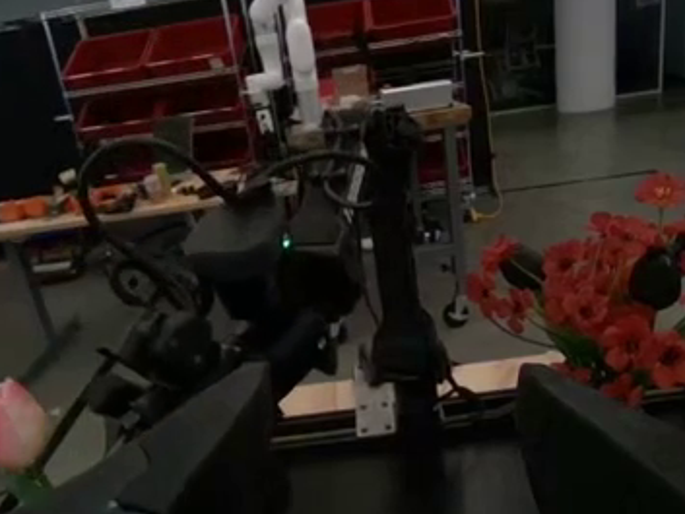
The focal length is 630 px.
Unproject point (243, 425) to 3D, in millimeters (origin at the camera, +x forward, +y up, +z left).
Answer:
(84, -23, 13)

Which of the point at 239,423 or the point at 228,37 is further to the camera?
the point at 228,37

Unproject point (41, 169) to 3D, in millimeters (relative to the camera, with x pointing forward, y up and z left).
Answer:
(3857, 533, 1840)

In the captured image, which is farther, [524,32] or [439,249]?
[524,32]

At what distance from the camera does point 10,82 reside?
3.762 meters

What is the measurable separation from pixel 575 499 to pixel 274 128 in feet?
9.886

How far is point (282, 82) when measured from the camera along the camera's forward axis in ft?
9.387

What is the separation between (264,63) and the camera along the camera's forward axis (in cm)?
286.2

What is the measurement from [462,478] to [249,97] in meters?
2.562

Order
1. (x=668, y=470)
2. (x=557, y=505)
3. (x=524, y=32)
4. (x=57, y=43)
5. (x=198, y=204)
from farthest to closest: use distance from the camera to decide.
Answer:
(x=524, y=32), (x=57, y=43), (x=198, y=204), (x=557, y=505), (x=668, y=470)

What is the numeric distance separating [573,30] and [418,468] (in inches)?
232.82

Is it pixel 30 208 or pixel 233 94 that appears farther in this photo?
pixel 233 94

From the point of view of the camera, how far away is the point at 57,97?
3817 mm

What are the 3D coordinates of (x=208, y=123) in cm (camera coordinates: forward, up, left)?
(442.4, 92.9, 93.3)

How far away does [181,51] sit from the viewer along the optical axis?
4078 mm

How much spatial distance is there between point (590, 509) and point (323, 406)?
85.9 cm

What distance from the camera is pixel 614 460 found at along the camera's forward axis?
0.074 m

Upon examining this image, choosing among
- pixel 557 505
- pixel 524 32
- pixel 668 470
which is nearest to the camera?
pixel 668 470

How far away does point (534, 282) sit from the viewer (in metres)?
0.485

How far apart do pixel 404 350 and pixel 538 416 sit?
669 millimetres

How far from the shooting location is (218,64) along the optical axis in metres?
4.087

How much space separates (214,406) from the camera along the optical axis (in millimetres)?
84

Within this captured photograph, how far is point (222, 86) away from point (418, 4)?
5.398 feet
